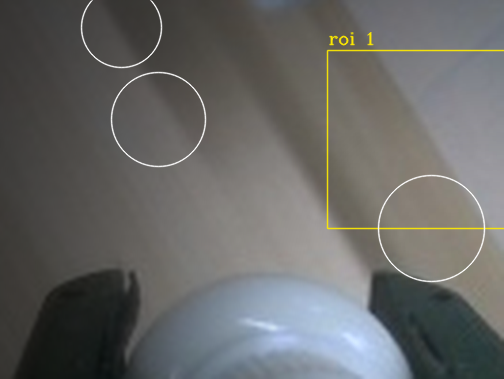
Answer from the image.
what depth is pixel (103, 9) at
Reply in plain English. From the lens, pixel (103, 9) is about 225 mm away.
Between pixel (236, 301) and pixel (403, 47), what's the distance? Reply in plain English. The distance of pixel (236, 301) from pixel (403, 47) is about 163 mm.
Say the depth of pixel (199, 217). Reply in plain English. From the look of it, pixel (199, 217) is 220 mm from the camera.
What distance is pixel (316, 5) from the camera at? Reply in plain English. Along the camera's viewing axis, pixel (316, 5) is 234 mm out.
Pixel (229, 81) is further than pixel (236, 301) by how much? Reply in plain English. The difference in camera distance, pixel (229, 81) minus pixel (236, 301), is 141 mm.
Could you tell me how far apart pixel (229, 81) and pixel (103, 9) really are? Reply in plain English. Pixel (229, 81) and pixel (103, 9) are 39 mm apart.
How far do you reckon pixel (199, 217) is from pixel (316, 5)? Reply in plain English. Going straight from pixel (199, 217) to pixel (316, 5) covers 67 mm.
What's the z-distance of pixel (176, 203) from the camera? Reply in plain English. The camera depth at pixel (176, 203) is 219 mm.
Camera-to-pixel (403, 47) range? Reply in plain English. Pixel (403, 47) is at a depth of 235 mm.
